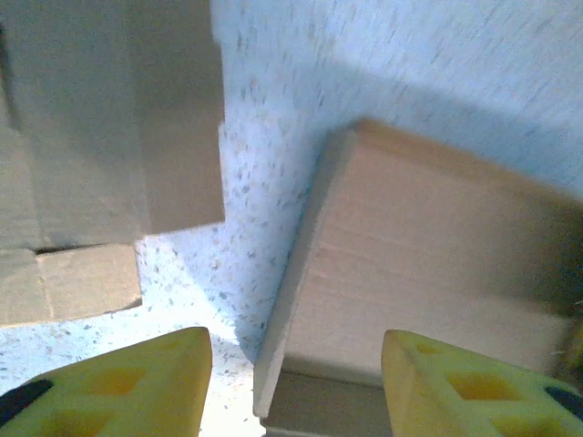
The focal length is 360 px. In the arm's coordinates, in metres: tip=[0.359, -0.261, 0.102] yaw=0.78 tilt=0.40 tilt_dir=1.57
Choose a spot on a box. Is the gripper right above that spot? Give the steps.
Box: pixel (425, 240)
Spot straight below the gripper: (244, 248)
Error right in the picture: about 0.111 m
Error up in the picture: about -0.004 m
Picture right, in the arm's axes = (cos(yaw), sin(yaw)) = (cos(0.78), sin(0.78)) = (0.711, 0.703)
Picture up, in the arm's axes = (-sin(yaw), cos(yaw)) = (-0.703, 0.711)
Move = error right * picture right + error up * picture up = 0.111 * (0.711, 0.703) + (-0.004) * (-0.703, 0.711) = (0.082, 0.075) m
Target = tip + move = (0.359, -0.261) + (0.082, 0.075) = (0.441, -0.186) m
Distance to move = sqrt(0.082^2 + 0.075^2) = 0.111 m
Lined up (within 0.02 m)? 0.111 >= 0.02, so no
